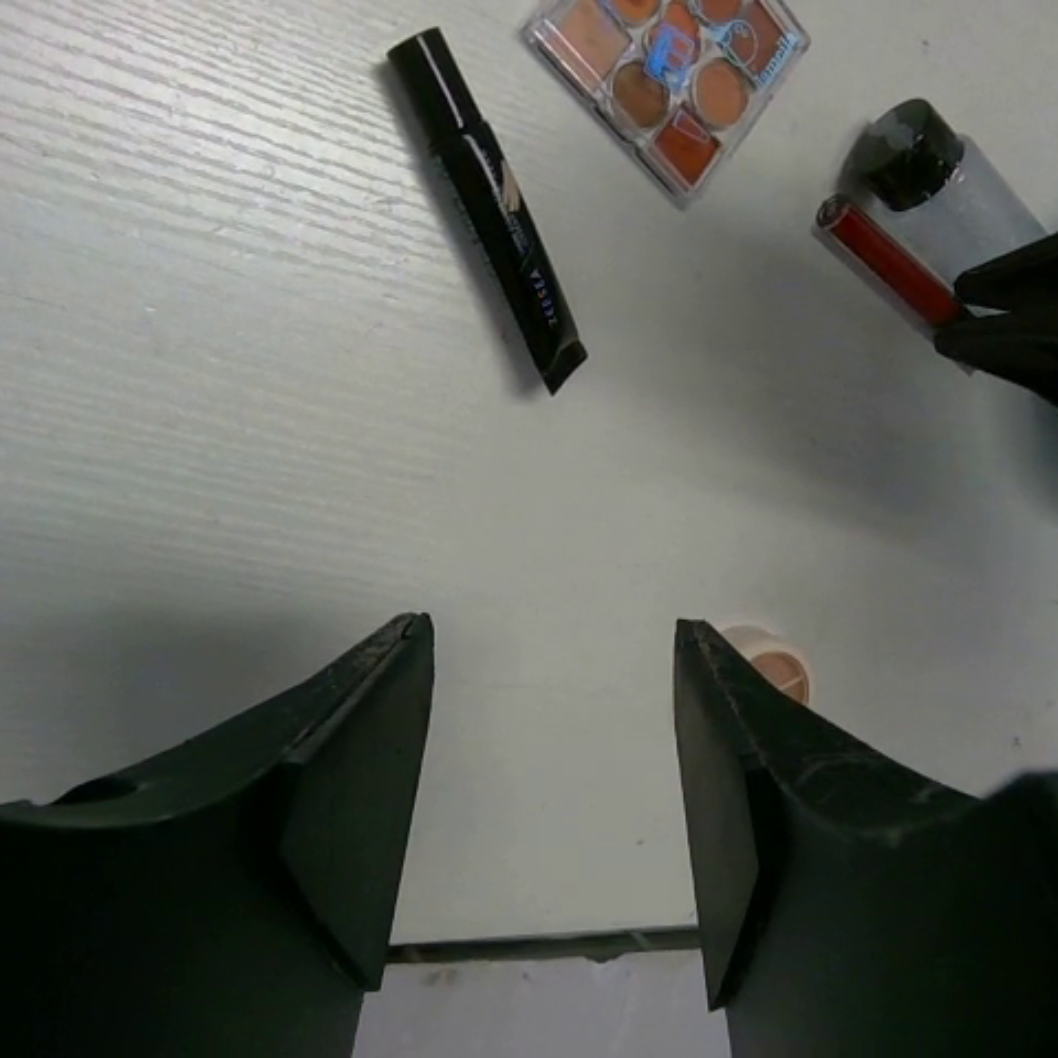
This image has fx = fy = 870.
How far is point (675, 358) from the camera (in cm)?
28.6
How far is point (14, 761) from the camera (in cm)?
22.3
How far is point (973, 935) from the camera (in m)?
0.04
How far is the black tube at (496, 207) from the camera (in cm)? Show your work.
Actual size ≈ 1.5 cm
Opposite edges: (469, 221), (520, 196)
Size in the image = √((520 - 469)² + (221 - 196)²) = 57 px
Distance = focal length · actual size / size in the image = 870 · 1.5 / 57 = 22.9 cm
